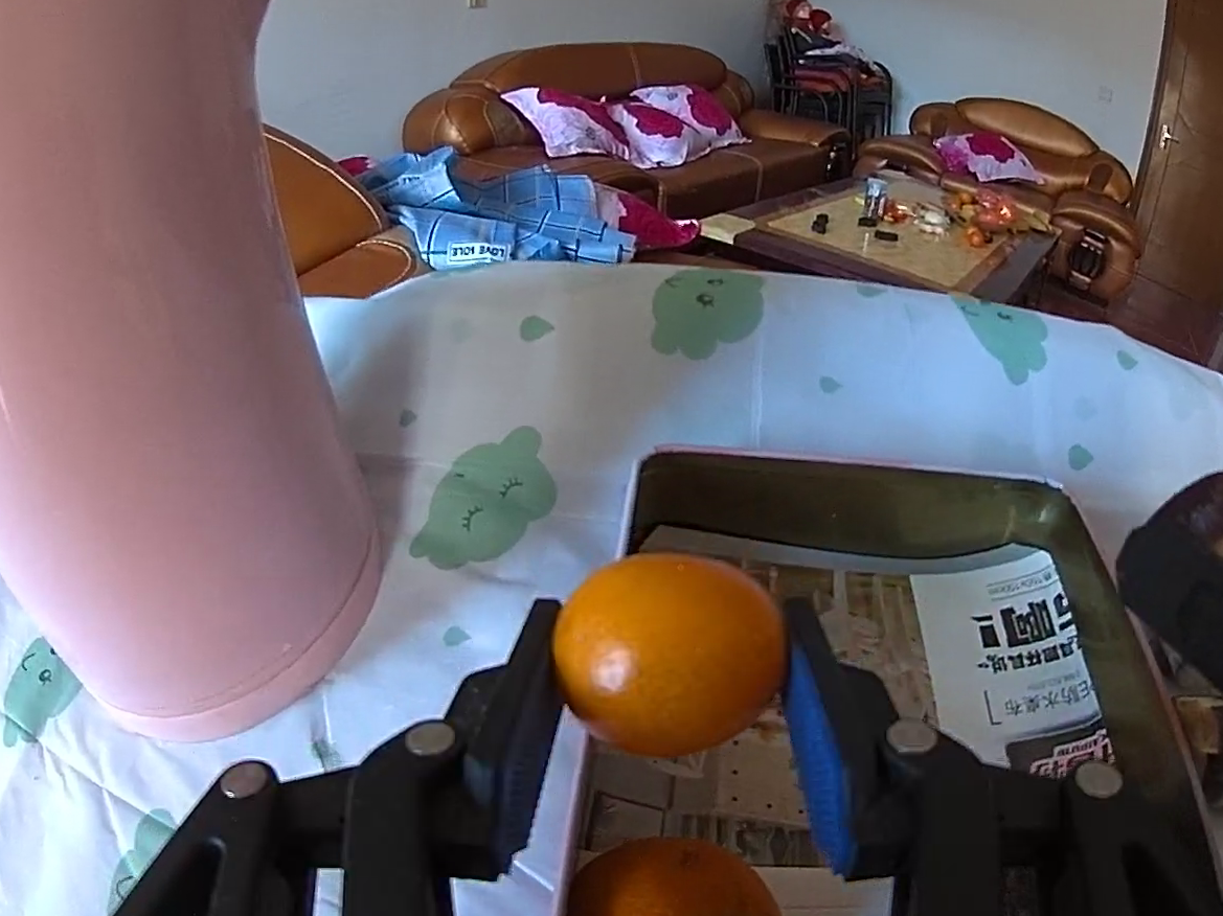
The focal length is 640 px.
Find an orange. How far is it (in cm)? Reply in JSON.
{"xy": [669, 647], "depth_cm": 9.3}
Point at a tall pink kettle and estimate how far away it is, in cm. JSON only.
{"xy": [227, 525], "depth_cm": 13.9}
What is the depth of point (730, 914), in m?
0.098
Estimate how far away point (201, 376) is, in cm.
12.4
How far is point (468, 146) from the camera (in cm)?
204.1
